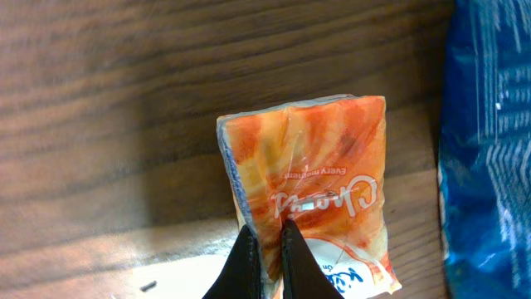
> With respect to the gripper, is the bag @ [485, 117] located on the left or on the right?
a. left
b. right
b
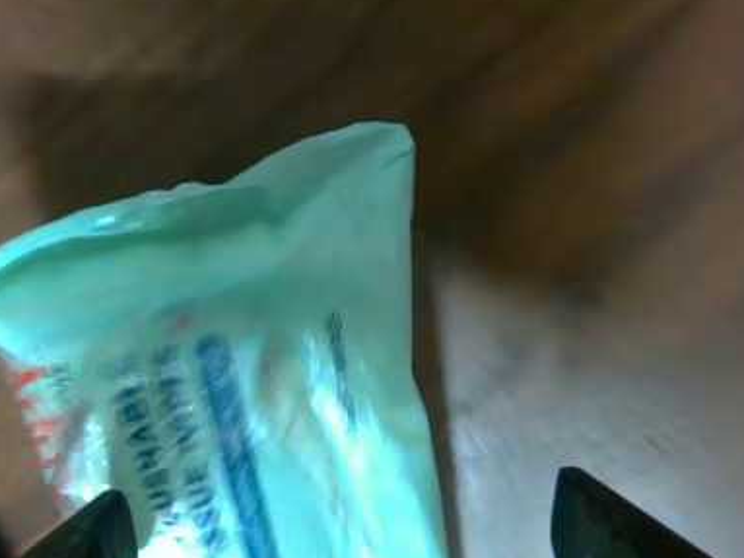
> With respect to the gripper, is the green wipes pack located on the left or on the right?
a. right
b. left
b
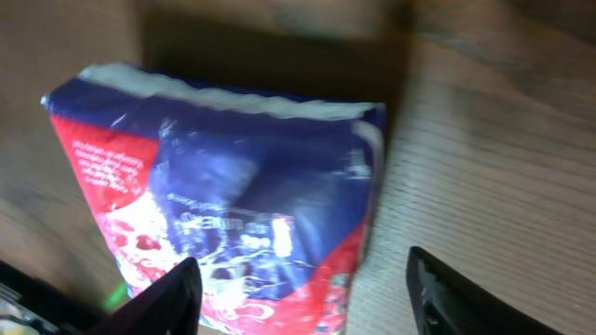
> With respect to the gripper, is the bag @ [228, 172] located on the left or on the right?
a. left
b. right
a
